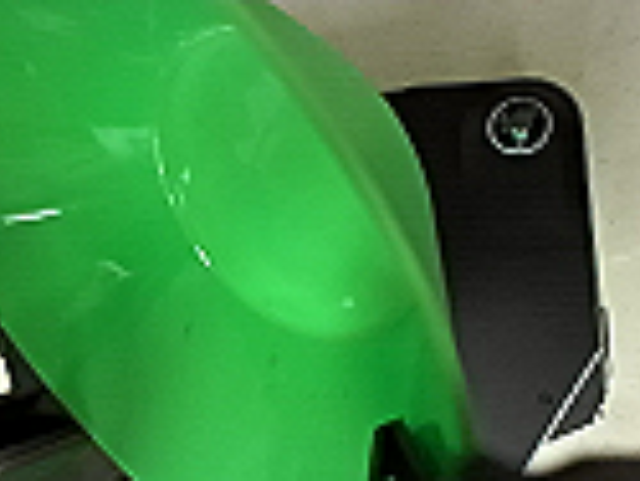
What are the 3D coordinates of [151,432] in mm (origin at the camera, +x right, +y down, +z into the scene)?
(-72, 83, 204)

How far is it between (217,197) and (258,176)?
0.024 meters

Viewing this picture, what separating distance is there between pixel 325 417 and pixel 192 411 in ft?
0.204

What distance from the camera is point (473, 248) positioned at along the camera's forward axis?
1.339 ft

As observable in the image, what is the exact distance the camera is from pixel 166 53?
176 millimetres

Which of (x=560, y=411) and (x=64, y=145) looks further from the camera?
(x=560, y=411)

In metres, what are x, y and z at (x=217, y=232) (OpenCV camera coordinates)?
(-0.044, -0.003, 0.204)

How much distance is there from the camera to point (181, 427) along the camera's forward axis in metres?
0.202

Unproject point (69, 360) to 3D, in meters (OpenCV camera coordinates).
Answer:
(-0.109, 0.052, 0.208)

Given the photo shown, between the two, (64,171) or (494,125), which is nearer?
(64,171)

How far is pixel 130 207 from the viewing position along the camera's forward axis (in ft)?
0.682

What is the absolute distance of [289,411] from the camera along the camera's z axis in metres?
0.188

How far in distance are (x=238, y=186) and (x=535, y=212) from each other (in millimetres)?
303

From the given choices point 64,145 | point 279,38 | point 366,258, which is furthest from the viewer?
point 64,145

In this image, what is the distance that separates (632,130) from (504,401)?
490mm

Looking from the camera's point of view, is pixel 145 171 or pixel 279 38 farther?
pixel 145 171

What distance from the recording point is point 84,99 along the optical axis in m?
0.189

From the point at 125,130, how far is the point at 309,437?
0.475 feet

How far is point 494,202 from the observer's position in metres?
0.409

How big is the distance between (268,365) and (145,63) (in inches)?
5.10

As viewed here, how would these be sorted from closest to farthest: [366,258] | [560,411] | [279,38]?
[279,38] → [366,258] → [560,411]

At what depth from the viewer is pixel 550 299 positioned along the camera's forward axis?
0.382 metres

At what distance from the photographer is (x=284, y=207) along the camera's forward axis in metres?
0.183
